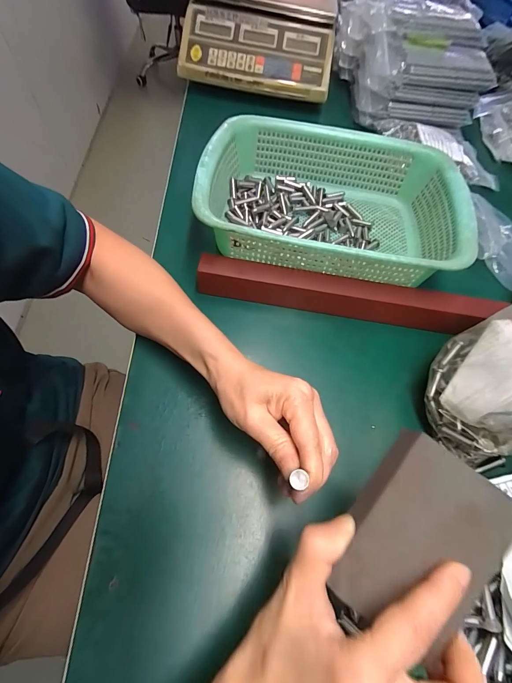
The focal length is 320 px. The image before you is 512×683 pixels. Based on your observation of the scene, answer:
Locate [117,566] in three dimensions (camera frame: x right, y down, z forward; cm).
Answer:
(-10.0, 16.3, 22.9)

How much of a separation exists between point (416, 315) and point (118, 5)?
2.217 metres

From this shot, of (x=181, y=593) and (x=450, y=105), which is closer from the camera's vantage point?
(x=181, y=593)

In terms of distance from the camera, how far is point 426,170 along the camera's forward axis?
15.88 inches

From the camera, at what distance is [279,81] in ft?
1.749

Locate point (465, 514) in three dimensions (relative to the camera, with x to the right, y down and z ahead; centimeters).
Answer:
(11.2, 9.2, 16.9)

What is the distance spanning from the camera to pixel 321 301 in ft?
1.119

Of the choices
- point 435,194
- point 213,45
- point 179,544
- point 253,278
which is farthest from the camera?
point 213,45

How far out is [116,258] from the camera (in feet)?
0.958

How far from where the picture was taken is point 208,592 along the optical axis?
22.8 cm

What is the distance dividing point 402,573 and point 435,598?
0.053 ft

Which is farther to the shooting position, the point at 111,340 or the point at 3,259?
the point at 111,340

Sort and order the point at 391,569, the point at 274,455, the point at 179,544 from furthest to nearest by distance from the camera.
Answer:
1. the point at 179,544
2. the point at 274,455
3. the point at 391,569

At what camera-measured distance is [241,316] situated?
0.352 m

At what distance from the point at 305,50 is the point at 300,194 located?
312 millimetres

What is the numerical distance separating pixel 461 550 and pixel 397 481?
43 mm

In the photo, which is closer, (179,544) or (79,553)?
(179,544)

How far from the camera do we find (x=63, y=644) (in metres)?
0.361

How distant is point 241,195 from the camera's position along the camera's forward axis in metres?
0.420

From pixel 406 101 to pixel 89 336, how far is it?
0.667 metres

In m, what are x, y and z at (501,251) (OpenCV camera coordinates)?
(0.313, -0.115, 0.403)

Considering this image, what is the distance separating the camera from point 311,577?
6.67 inches

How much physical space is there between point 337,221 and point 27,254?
13.63 inches
